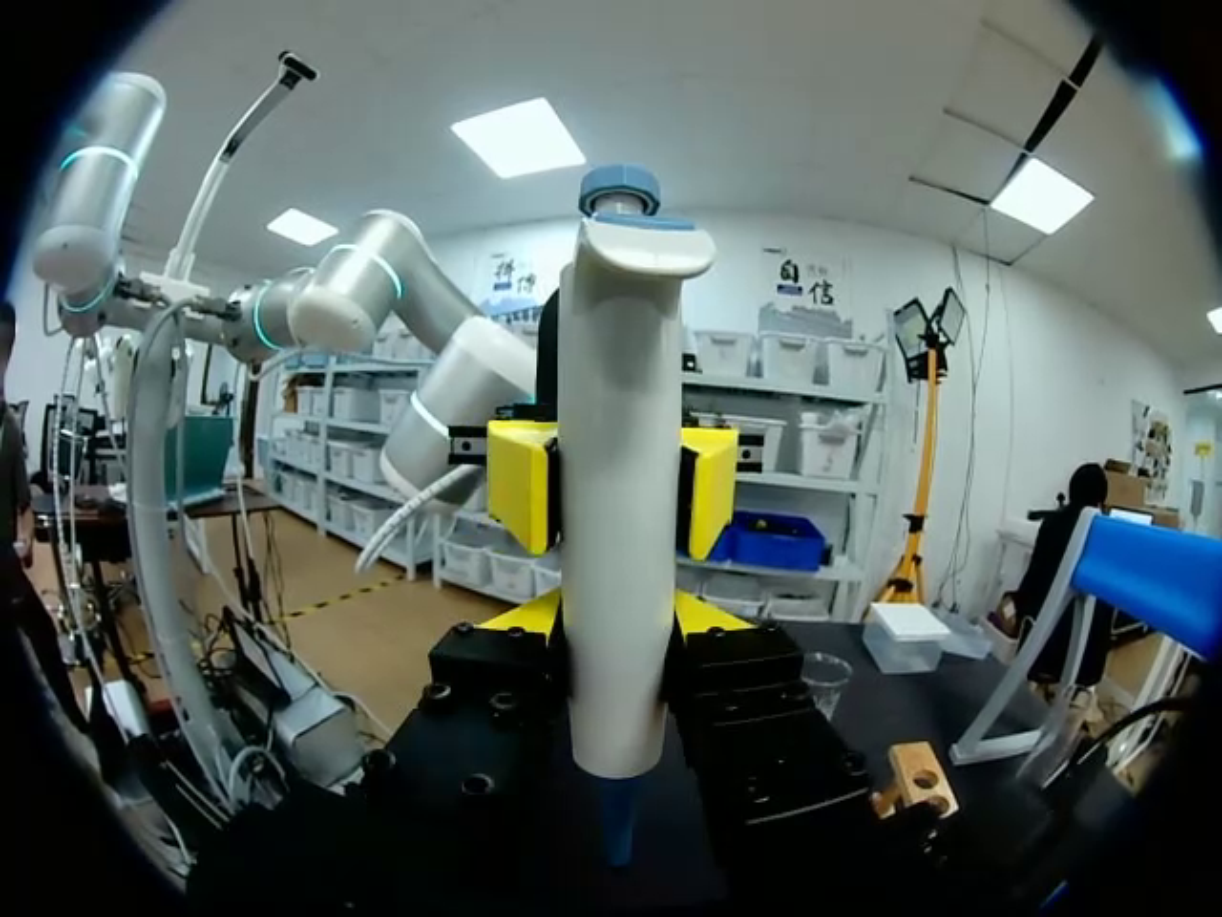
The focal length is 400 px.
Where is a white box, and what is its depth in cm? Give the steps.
Location: (722, 352)
Endpoints: (697, 353), (749, 353)
Size in the image = 749 − 697 = 52 px
Real size ≈ 25.1 cm
Depth = focal length × real size / size in the image = 400 × 25.1 / 52 = 193.1 cm
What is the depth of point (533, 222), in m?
2.68
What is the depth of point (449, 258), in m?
2.88
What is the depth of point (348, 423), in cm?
247.2
